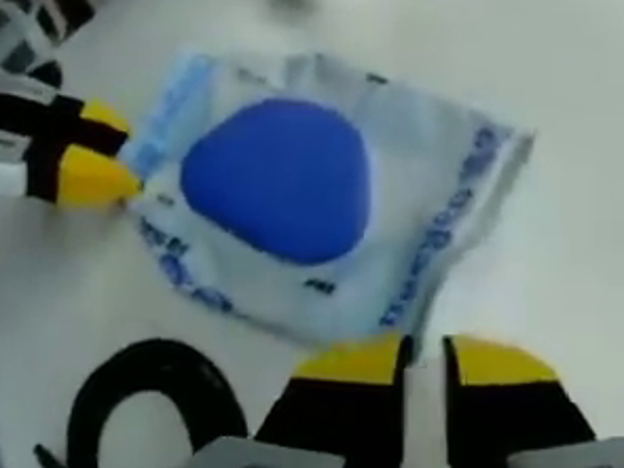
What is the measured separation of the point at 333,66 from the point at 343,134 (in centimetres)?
4.8

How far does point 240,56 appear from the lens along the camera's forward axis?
0.848 ft

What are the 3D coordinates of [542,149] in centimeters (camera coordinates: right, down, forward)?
(9.4, -3.3, 16.4)

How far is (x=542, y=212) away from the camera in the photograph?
0.501ft

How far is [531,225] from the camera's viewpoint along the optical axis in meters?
0.15

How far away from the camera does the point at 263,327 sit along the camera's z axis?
0.597 feet

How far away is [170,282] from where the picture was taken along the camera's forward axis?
0.21 metres

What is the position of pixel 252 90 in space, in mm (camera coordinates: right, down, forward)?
(-35, -78, 239)

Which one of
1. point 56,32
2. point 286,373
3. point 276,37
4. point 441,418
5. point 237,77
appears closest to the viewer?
point 441,418

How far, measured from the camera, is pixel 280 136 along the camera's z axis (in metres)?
0.20

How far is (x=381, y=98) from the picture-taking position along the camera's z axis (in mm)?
197

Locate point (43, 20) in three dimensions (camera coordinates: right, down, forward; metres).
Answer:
(-1.250, -0.819, 1.564)

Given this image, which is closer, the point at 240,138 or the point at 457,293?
the point at 457,293

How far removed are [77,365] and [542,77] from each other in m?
0.28

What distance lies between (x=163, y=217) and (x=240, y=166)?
0.188ft

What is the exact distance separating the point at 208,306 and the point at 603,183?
174 millimetres

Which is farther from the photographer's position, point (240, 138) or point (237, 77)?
point (237, 77)

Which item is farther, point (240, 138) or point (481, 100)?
point (240, 138)

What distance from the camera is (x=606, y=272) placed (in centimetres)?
13.3

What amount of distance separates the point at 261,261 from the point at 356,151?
62mm

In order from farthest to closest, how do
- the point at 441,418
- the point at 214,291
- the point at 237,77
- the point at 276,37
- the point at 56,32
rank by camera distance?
the point at 56,32, the point at 276,37, the point at 237,77, the point at 214,291, the point at 441,418

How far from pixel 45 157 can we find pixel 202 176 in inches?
3.61

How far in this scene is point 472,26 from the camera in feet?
0.69
